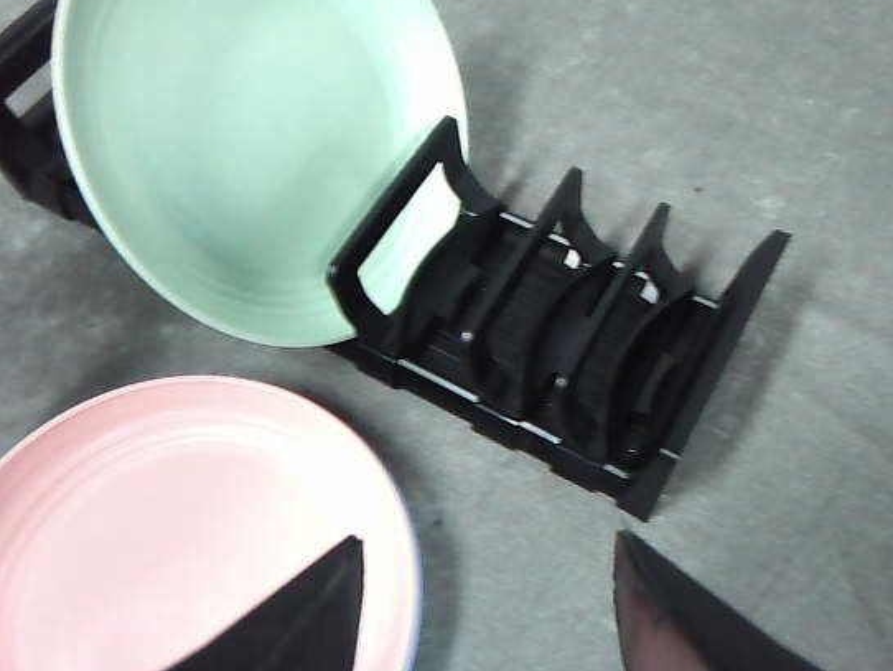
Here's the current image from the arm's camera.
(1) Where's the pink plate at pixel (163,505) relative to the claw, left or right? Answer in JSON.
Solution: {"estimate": "left"}
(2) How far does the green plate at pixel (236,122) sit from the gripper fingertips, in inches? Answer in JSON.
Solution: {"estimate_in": 10.9}
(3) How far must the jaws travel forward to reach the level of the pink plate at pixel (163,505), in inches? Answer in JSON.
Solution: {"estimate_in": 7.8}
